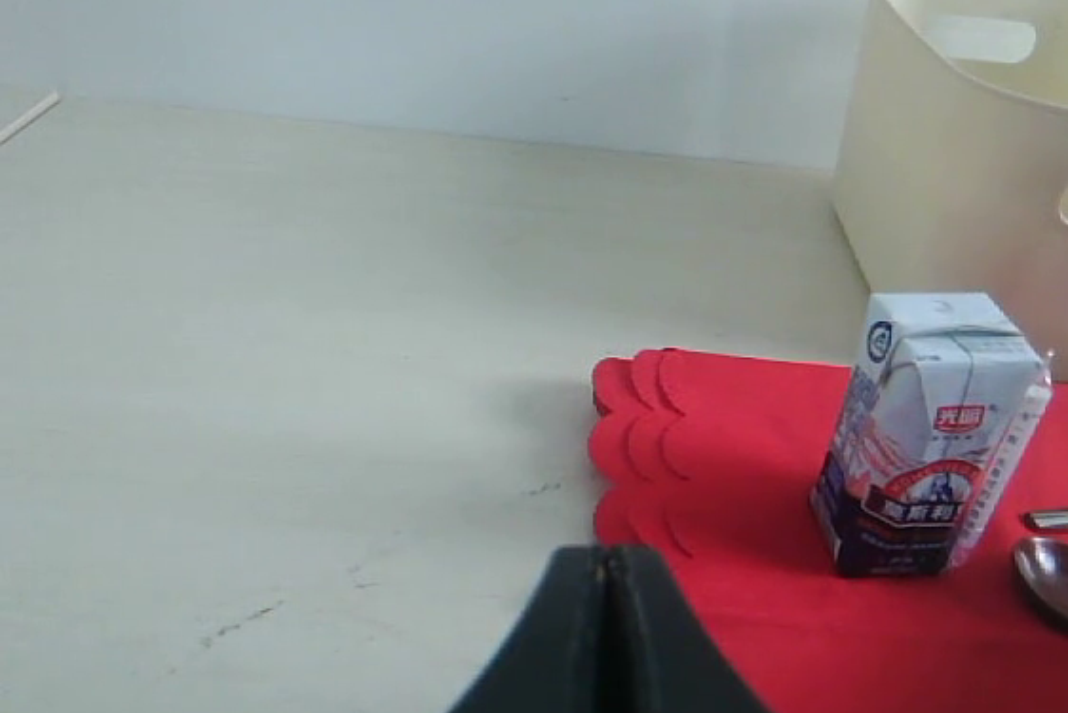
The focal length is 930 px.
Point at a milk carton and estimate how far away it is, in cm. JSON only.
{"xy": [947, 396], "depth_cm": 29.5}
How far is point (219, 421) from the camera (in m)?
0.407
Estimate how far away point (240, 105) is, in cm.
67.4
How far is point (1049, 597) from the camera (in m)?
0.344
